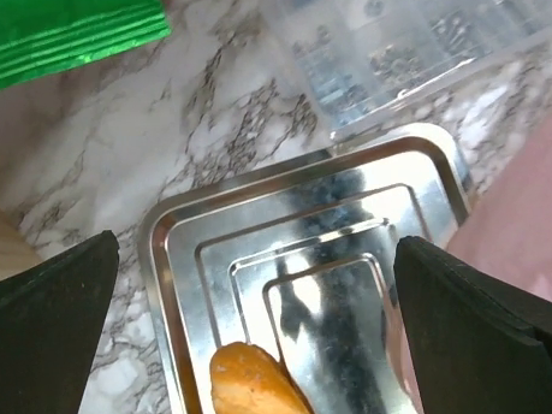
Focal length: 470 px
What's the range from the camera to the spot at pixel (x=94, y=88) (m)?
It's 0.415 m away.
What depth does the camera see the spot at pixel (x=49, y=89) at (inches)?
I'd estimate 16.6 in.
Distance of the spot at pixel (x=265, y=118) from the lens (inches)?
Around 15.2 in.
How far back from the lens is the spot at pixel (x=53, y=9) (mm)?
It's roughly 126 mm from the lens.
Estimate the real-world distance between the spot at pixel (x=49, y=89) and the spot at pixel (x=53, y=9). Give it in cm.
Best guess: 33.3 cm.
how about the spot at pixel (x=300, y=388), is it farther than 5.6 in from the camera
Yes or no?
yes
